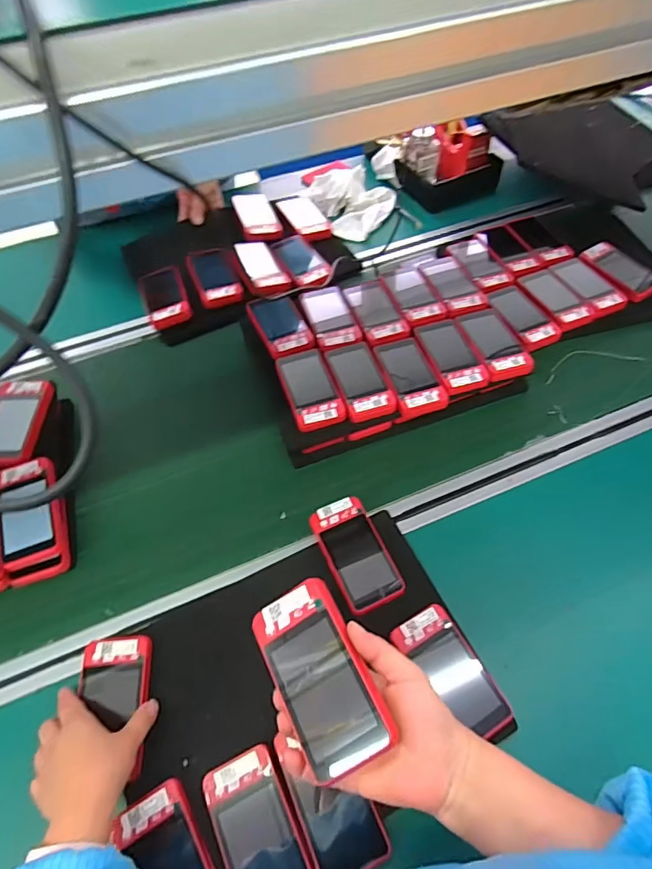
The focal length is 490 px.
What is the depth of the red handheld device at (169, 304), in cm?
75.5
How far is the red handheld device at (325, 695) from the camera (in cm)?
34.4
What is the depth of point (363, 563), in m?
0.53
